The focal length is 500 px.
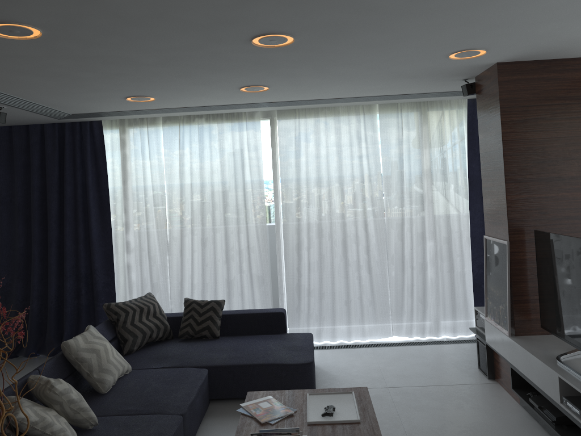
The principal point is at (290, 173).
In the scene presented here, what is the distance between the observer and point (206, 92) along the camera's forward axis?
4.33 meters

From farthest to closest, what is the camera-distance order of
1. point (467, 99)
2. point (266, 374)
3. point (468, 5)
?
1. point (467, 99)
2. point (266, 374)
3. point (468, 5)

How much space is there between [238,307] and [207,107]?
223cm

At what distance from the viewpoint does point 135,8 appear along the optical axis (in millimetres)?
2324

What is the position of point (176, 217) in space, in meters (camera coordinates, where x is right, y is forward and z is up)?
(-1.27, 5.61, -0.49)

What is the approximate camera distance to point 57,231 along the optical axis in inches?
218

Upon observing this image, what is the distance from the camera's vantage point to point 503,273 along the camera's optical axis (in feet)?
12.6

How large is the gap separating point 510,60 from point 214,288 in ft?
12.2

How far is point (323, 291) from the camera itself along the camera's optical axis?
5422mm

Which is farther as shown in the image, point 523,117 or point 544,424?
point 523,117

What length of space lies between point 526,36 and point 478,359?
2.82 metres

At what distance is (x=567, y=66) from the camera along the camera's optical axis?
376 centimetres

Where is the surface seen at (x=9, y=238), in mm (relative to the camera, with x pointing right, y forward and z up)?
(-3115, 5565, -720)

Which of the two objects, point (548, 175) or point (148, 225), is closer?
point (548, 175)

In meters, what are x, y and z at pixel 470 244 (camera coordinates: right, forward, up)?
(1.94, 5.40, -0.77)

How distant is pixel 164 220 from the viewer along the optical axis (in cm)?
557

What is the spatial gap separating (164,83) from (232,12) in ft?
5.33

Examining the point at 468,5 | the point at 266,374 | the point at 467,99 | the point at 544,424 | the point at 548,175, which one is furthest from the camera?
the point at 467,99

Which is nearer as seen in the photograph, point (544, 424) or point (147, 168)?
point (544, 424)

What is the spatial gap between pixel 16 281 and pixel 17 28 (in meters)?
3.95

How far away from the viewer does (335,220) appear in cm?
550

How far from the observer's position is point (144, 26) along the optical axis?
2577mm

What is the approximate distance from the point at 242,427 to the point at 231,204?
9.77ft
